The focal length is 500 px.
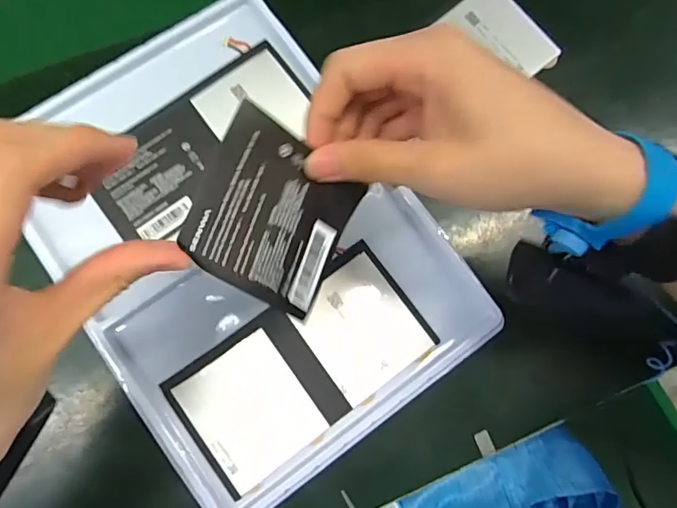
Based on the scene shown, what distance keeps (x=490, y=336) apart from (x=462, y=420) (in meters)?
0.063

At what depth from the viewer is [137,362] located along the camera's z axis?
33.1cm

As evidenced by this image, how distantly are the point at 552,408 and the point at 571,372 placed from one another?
0.030 meters

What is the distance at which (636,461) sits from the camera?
0.506 metres

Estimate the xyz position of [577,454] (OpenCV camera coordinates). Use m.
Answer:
(0.205, 0.173, 0.432)

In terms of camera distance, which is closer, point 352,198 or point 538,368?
point 352,198

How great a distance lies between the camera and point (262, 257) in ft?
0.735

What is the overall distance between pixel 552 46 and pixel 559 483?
0.351 metres

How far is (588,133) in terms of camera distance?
0.213 m

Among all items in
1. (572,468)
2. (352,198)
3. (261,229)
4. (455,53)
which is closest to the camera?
(455,53)

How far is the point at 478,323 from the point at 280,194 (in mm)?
188

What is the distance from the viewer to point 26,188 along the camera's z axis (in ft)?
0.482

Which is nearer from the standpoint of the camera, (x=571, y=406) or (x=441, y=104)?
(x=441, y=104)

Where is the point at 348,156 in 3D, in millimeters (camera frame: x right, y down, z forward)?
(4, -46, 232)

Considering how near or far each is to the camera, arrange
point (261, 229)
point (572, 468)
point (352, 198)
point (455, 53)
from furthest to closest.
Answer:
point (572, 468)
point (352, 198)
point (261, 229)
point (455, 53)

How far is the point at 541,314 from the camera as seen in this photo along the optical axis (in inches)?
14.34

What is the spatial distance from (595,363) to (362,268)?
18.7 cm

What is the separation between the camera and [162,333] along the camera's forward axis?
339 mm

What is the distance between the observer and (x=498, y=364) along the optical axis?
0.366 m

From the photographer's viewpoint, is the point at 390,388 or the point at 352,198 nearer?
the point at 352,198

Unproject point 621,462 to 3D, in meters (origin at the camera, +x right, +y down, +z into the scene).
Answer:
(0.283, 0.208, 0.505)

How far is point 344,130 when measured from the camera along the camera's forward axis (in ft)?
0.822

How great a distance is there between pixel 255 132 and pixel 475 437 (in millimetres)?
261
